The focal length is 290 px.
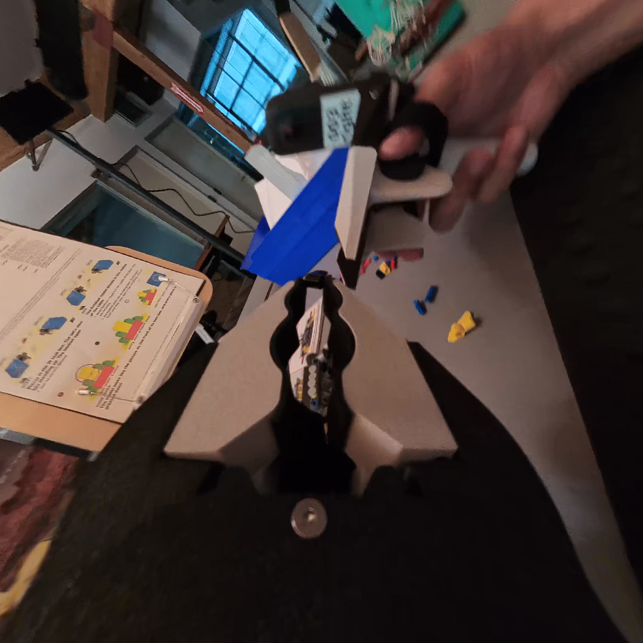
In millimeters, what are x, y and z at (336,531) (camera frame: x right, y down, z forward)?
(2, 35, 49)

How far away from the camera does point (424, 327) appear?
244mm

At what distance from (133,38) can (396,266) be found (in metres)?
5.15

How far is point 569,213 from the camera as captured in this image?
171 millimetres

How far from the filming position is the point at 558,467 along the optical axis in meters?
0.14

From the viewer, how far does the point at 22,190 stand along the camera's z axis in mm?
3252

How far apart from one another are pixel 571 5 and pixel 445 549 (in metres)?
0.27

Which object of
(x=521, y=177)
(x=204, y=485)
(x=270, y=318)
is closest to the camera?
(x=204, y=485)

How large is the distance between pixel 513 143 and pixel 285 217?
1.072ft

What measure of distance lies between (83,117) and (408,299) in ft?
19.45

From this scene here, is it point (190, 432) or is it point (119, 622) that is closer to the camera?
point (119, 622)

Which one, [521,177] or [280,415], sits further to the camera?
[521,177]

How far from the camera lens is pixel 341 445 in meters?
0.08

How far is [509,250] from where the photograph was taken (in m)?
0.22

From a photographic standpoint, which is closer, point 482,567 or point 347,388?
point 482,567

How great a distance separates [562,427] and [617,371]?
38 millimetres

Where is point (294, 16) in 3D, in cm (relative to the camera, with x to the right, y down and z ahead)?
(-11.9, -130.9, 121.3)

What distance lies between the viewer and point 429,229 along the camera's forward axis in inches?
11.91

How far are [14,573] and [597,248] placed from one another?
542 mm

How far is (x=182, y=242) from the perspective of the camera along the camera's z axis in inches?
172.53

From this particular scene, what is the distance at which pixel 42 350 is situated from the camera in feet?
1.42

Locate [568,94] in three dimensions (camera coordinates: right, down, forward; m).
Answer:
(0.181, -0.167, 0.215)

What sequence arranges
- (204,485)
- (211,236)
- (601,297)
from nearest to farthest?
1. (204,485)
2. (601,297)
3. (211,236)
